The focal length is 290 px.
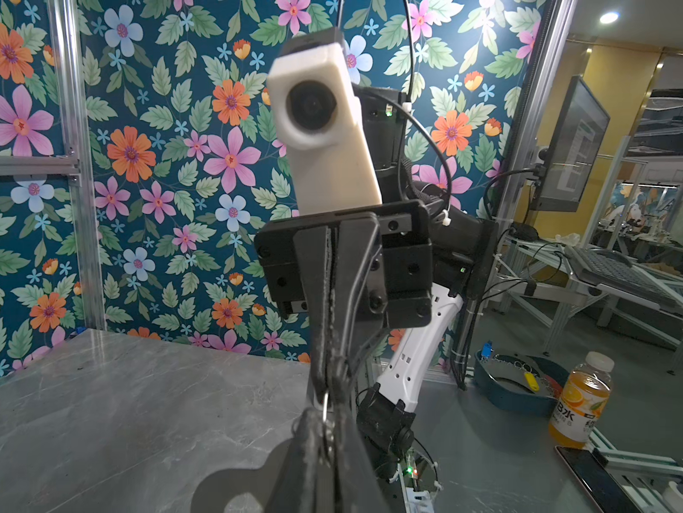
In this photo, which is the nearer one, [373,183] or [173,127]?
[373,183]

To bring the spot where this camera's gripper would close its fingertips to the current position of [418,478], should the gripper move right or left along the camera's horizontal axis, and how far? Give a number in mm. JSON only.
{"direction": "right", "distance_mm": 137}

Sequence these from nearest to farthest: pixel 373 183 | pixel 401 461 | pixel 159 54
pixel 373 183
pixel 401 461
pixel 159 54

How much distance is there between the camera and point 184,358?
2.263ft

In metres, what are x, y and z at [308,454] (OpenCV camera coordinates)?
(-0.007, 0.041, 0.063)

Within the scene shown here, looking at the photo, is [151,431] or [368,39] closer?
[151,431]

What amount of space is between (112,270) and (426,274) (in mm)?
889

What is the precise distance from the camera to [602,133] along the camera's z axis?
68.0 cm

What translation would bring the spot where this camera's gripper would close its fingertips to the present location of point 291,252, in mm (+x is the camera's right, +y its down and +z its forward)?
(-26, -54, 79)

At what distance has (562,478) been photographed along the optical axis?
564 millimetres

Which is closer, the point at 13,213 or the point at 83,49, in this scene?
the point at 13,213

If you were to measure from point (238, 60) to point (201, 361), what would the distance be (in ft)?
2.162

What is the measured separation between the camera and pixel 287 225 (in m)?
0.168

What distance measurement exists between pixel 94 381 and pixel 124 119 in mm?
553

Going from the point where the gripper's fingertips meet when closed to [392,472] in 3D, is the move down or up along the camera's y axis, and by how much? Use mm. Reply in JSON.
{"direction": "down", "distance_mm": 281}

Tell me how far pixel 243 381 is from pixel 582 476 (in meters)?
0.708

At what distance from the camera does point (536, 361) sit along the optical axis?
0.836 metres

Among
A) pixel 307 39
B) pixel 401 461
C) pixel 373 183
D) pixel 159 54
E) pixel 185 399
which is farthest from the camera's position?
pixel 159 54

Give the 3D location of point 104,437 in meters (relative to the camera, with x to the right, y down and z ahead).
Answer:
(-0.412, 0.295, 0.473)

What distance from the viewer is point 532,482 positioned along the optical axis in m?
0.545

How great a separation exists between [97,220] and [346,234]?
2.826 feet

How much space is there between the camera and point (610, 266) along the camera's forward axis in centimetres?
61.8

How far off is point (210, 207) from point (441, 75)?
1.982 feet

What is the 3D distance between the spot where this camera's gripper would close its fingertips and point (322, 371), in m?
0.016

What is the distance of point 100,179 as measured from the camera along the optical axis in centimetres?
68.9

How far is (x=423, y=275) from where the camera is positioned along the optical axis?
0.181 m

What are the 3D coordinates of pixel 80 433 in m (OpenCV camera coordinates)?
(-0.457, 0.289, 0.473)
